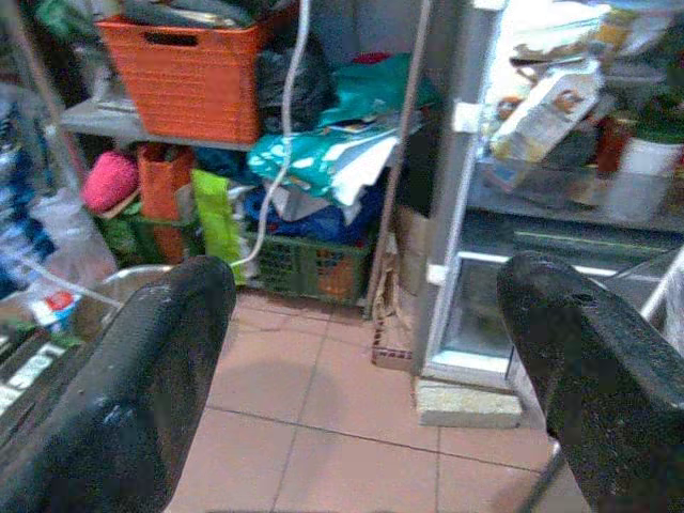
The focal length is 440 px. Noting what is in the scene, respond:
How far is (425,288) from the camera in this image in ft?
2.506

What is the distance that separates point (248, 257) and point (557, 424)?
0.986 metres

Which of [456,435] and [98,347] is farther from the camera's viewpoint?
[456,435]

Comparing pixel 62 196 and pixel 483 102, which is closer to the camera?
pixel 483 102

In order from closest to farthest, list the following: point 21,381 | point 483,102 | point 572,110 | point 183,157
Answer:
point 483,102 < point 572,110 < point 21,381 < point 183,157

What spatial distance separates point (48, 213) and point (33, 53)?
1.038 feet

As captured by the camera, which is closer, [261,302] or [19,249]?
[19,249]

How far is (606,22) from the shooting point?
66.7 centimetres

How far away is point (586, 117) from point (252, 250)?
0.709 metres

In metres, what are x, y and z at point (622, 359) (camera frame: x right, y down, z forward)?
(0.040, 0.015, 0.062)

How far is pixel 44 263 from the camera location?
3.098 feet

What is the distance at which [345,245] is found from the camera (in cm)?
93.9

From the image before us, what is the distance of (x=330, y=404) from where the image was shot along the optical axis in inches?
36.21

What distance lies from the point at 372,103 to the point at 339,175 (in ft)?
0.610

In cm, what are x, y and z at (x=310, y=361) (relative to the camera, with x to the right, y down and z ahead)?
(-7.5, 24.2, 99.8)

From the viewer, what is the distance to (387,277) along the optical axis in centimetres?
100.1

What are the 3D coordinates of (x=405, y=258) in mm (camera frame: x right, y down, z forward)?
(149, 5, 1045)

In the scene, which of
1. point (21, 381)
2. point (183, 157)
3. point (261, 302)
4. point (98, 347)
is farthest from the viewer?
point (261, 302)

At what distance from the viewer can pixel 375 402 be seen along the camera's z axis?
0.925 m

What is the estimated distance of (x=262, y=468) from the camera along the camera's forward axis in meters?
0.823

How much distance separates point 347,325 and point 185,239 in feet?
1.443

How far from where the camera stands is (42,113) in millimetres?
903

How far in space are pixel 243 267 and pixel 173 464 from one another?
1.010m
